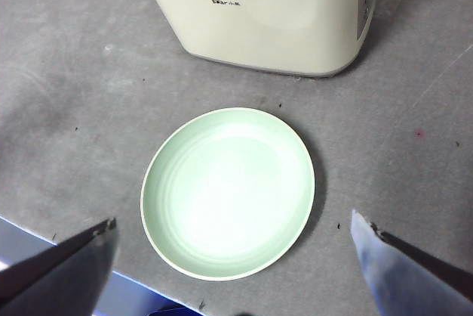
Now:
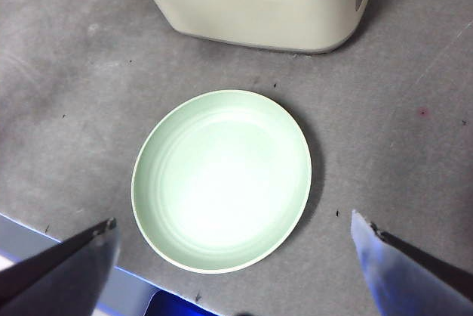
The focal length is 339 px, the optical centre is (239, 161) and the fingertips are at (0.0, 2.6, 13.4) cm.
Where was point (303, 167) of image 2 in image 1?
[306, 180]
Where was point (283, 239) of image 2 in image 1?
[286, 249]
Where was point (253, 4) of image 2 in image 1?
[262, 30]
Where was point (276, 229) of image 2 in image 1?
[279, 240]
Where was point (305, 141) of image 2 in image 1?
[308, 157]
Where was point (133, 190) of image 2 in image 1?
[142, 200]
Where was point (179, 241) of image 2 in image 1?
[184, 250]
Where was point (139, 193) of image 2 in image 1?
[148, 203]
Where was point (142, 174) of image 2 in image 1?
[152, 185]
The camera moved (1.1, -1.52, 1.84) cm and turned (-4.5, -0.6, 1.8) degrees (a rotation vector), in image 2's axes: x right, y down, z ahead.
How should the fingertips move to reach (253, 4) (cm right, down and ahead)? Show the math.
Match in image 1: (262, 30)
Lens distortion: small
Corrected for the turn = (262, 30) rotated by (4.5, 0.6, -1.8) degrees = (262, -2)
Disparity in x = 262 - 253 = 9 px, too small to triangulate
Depth by eye: about 33.3 cm
Right of the camera = (x - centre x) * depth / focal length = (253 - 239) * 33.3 / 339 = 1.4 cm
Down from the camera = (y - centre y) * depth / focal length = (4 - 161) * 33.3 / 339 = -15.4 cm
Offset = (right, down, depth) - fingertips = (1.4, -15.4, 33.3) - (0.0, 2.6, 13.4) = (1.4, -18.0, 19.9) cm
Between the fingers? no
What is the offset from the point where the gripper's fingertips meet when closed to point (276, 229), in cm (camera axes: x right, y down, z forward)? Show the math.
Match in image 1: (279, 240)
Lens distortion: small
Corrected for the turn = (279, 240) rotated by (4.5, 0.6, -1.8) degrees = (284, 211)
Disparity in y = 211 - 229 = -18 px
Pixels from centre = 211 - 161 = 50 px
Depth = (focal length * move down - pixels from centre * move ahead) / disparity = (339 * (-1.52) - 50 * 1.84) / (-18) = (-515.28 - 92) / (-18) = -607.28 / (-18) = 33.7 cm
Right of the camera = (x - centre x) * depth / focal length = (276 - 239) * 33.7 / 339 = 3.7 cm
Down from the camera = (y - centre y) * depth / focal length = (229 - 161) * 33.7 / 339 = 6.8 cm
Offset = (right, down, depth) - fingertips = (3.7, 6.8, 33.7) - (0.0, 2.6, 13.4) = (3.7, 4.2, 20.3) cm
Between the fingers? no
